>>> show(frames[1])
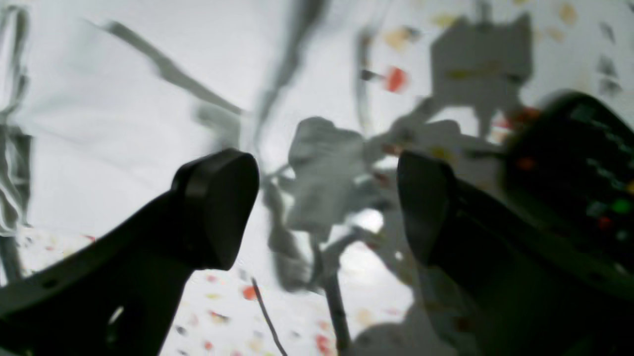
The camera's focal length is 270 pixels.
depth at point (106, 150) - 23.0 cm
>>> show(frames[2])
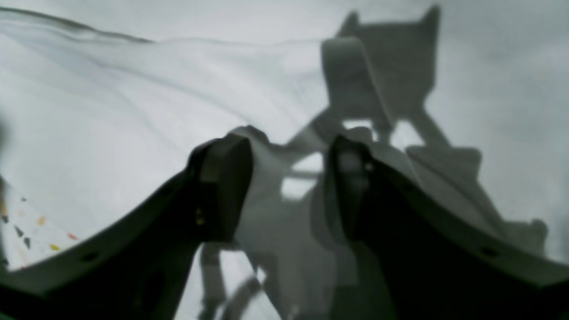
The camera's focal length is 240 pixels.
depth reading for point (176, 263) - 7.6 cm
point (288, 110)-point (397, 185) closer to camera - point (397, 185)
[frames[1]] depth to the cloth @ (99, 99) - 23.0 cm
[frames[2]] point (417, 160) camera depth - 11.0 cm
